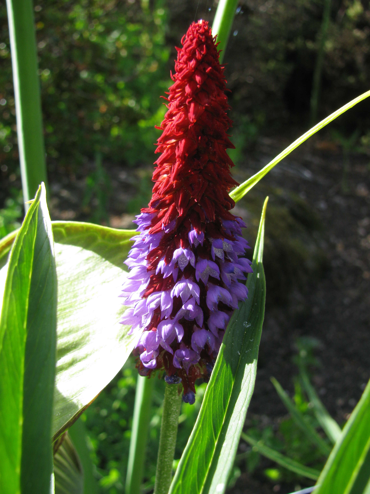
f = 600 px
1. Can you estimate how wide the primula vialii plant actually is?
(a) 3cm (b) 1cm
(a)
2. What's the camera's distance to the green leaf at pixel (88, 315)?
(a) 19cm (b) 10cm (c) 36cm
(a)
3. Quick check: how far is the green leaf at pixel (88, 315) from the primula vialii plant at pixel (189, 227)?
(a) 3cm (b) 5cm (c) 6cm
(b)
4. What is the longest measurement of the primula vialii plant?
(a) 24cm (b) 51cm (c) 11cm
(c)
